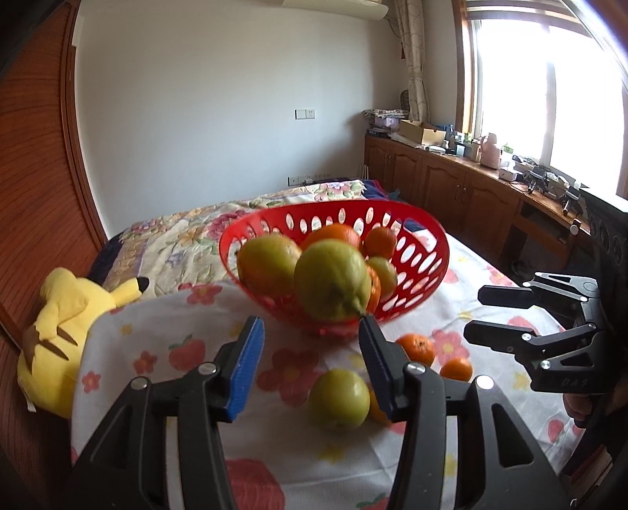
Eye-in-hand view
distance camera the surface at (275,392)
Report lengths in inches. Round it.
Roughly 8 in from the viewpoint.

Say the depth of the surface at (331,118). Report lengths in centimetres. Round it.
That's 185 cm.

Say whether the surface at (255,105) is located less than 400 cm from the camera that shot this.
Yep.

